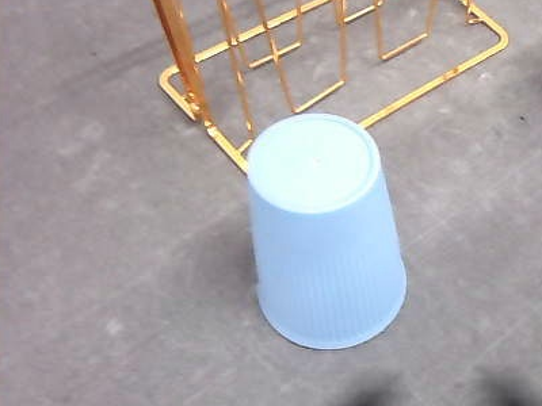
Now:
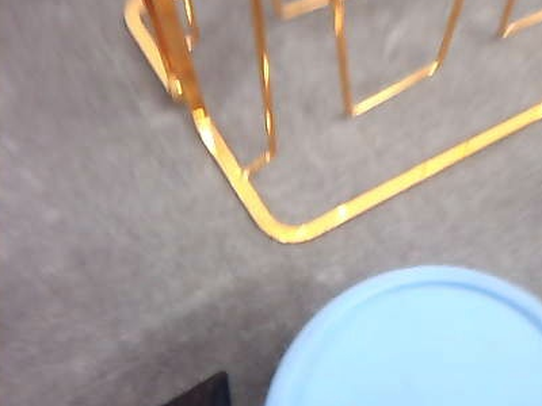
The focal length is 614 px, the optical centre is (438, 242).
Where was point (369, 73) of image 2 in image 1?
[304, 92]
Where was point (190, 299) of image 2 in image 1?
[216, 216]
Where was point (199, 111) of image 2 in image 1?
[209, 124]
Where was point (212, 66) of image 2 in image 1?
[213, 101]
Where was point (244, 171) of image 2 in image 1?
[238, 150]
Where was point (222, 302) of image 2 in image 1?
[234, 215]
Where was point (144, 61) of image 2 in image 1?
[174, 104]
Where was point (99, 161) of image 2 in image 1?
[157, 156]
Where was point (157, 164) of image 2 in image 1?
[189, 154]
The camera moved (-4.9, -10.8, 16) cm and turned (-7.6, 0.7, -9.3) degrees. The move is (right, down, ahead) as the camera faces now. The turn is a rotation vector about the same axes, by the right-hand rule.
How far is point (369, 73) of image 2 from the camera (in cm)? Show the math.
In image 1: (304, 92)
Lens distortion: small
Corrected for the turn = (304, 92) rotated by (7.6, -0.7, 9.3) degrees = (324, -20)
Shift in y = -20 - 73 = -93 px
Pixels from centre = -20 - 242 = -262 px
Depth = (focal length · move down - pixels from centre · move ahead) / shift = (614 · (-10.8) - (-262) · 16) / (-93) = (-6631.2 - (-4192)) / (-93) = -2439.2 / (-93) = 26.2 cm
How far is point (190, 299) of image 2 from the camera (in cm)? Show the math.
In image 1: (216, 216)
Lens distortion: small
Corrected for the turn = (216, 216) rotated by (7.6, -0.7, 9.3) degrees = (217, 96)
Shift in y = 96 - 299 = -203 px
Pixels from centre = 96 - 242 = -146 px
Depth = (focal length · move down - pixels from centre · move ahead) / shift = (614 · (-10.8) - (-146) · 16) / (-203) = (-6631.2 - (-2336)) / (-203) = -4295.2 / (-203) = 21.2 cm
